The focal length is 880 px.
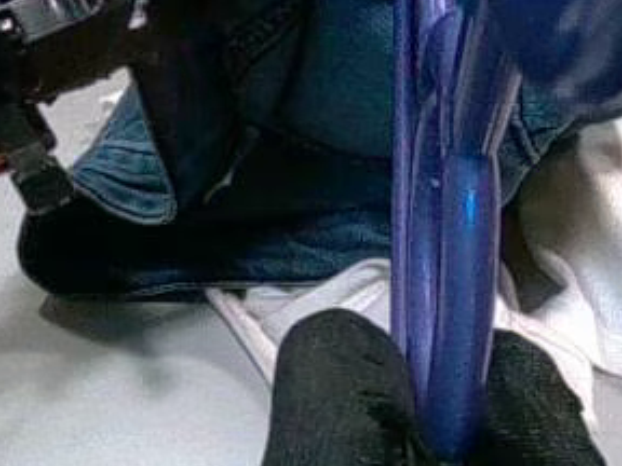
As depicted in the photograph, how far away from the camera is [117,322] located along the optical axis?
31.9cm

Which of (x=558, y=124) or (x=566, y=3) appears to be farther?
(x=558, y=124)

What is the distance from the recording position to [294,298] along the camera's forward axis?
30.7 cm

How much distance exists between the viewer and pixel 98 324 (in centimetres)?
31.9

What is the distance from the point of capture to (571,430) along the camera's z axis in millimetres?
72

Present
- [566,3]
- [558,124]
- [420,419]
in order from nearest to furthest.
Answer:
[566,3]
[420,419]
[558,124]

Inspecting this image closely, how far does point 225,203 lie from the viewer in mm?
317

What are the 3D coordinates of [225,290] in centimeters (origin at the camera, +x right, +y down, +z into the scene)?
(-3.1, 2.2, 32.5)

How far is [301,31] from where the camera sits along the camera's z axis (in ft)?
0.814

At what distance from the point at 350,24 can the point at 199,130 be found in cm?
5.4

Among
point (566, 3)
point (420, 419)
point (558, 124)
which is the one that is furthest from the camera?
point (558, 124)

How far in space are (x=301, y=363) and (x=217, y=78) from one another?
18.6 cm

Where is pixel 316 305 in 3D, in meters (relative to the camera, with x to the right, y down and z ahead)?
(0.002, 0.025, 0.299)

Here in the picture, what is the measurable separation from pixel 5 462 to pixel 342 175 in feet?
0.463

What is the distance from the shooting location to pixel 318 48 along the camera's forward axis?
0.249 m

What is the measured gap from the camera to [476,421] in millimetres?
74

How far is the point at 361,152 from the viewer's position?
276mm

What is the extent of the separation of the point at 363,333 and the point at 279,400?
0.036ft

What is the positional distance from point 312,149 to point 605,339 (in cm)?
11.1

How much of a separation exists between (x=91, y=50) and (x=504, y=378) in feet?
0.537

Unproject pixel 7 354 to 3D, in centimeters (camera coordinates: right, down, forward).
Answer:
(-10.7, 4.4, 31.3)
